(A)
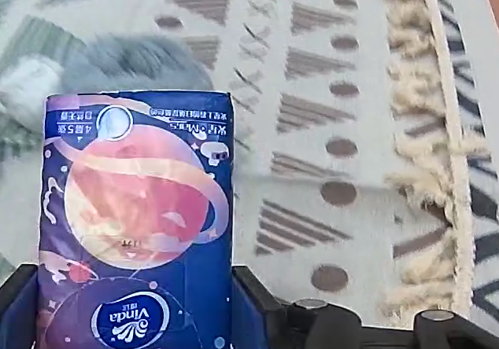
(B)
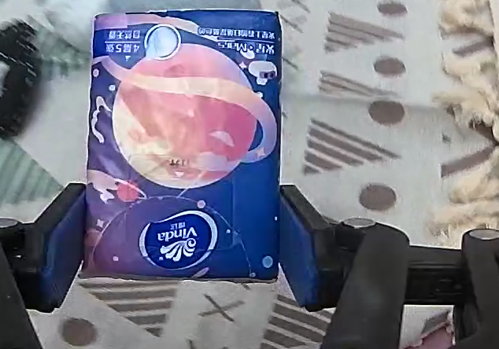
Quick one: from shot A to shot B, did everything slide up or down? up
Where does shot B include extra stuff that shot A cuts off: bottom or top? bottom
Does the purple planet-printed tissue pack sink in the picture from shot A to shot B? no
